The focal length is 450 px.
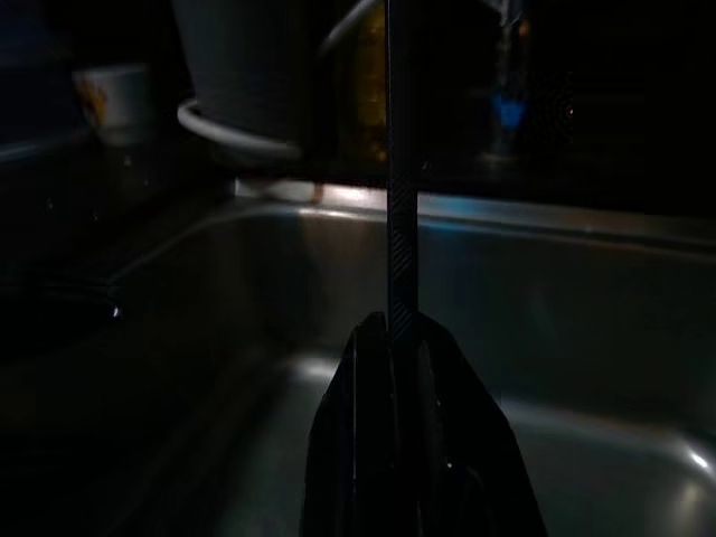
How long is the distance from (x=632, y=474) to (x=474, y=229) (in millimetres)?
231

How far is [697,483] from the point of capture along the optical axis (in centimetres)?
33.9

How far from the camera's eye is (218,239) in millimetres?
407

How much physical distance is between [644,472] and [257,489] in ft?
1.035

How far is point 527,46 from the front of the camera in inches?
13.05

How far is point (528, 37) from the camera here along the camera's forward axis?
1.092 ft

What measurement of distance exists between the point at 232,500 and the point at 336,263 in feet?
0.722

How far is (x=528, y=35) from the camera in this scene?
334 millimetres

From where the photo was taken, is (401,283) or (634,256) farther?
(634,256)

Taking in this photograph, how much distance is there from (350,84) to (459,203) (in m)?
0.161

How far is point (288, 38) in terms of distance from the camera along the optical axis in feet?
1.266

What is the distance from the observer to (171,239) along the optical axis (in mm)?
376

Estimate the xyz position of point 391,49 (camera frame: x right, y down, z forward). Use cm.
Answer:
(0.7, -4.2, 8.9)

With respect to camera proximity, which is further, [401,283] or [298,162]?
[298,162]

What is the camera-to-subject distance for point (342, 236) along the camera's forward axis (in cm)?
40.6

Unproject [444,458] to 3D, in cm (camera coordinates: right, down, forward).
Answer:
(1.2, 2.8, 6.4)

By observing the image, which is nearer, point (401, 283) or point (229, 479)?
point (401, 283)

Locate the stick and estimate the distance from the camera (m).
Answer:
(399, 168), 0.092 m
